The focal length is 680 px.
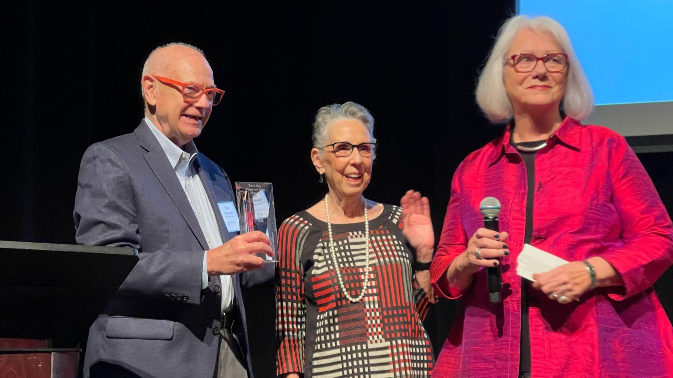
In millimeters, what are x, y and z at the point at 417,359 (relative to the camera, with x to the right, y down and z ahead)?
(287, 602, 2408)

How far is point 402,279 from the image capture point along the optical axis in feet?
8.18

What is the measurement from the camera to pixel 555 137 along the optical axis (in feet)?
6.88

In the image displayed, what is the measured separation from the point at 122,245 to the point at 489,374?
1170mm

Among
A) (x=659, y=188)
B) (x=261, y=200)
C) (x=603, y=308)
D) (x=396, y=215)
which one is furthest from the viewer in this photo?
(x=659, y=188)

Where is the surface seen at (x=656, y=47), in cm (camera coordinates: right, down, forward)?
(142, -63, 305)

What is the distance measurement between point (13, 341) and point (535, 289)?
55.4 inches

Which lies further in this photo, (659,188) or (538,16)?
(659,188)

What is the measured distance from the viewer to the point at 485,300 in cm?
207

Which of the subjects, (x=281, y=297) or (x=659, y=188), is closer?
(x=281, y=297)

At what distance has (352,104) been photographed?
2.74 meters

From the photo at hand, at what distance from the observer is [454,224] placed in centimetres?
226

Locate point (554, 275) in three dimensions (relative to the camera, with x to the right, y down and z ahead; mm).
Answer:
(583, 233, 1829)

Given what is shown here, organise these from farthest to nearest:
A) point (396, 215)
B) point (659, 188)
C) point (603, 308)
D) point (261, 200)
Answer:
point (659, 188)
point (396, 215)
point (261, 200)
point (603, 308)

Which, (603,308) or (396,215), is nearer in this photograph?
(603,308)

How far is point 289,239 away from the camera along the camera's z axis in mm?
2574

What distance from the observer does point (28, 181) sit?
11.2ft

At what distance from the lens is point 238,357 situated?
2.35m

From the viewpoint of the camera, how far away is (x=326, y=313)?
246 centimetres

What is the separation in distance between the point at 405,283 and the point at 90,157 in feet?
3.90

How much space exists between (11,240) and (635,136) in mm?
3039

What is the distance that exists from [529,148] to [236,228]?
3.51 feet

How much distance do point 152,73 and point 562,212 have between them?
5.13 ft
